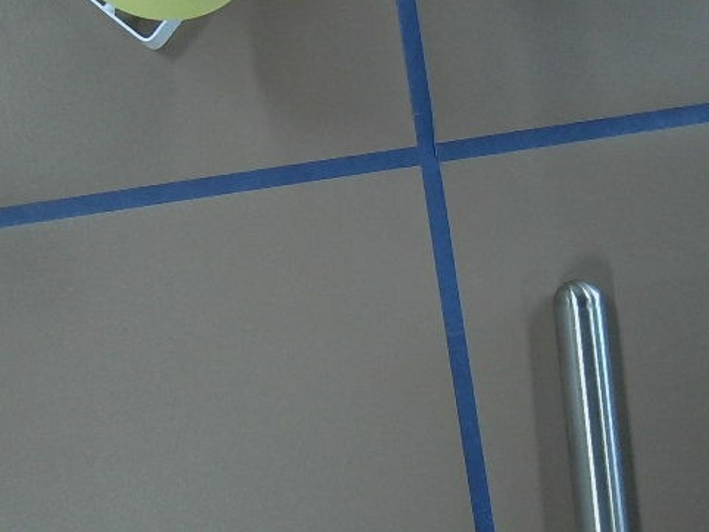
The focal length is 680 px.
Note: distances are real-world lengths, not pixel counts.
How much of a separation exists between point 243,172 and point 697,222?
0.23 meters

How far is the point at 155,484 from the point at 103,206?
0.469 ft

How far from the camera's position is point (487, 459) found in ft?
1.14

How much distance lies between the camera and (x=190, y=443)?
349 mm

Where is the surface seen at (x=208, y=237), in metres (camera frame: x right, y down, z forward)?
(-0.074, -0.014, 0.348)

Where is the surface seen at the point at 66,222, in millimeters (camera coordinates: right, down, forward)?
(-144, -22, 348)

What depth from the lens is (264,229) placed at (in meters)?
0.35

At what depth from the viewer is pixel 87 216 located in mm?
348

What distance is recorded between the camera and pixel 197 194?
0.35 m

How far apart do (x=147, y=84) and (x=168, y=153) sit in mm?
36

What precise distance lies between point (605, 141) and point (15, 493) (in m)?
0.35

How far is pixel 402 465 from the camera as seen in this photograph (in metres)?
0.35

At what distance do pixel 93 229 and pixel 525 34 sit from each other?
0.24 metres

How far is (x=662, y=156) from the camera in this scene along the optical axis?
1.132 feet

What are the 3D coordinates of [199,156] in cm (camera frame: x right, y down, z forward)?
(-7.8, -5.5, 34.7)

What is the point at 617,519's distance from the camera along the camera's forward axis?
332 millimetres

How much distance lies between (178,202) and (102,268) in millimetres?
51

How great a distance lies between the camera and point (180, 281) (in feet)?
1.14
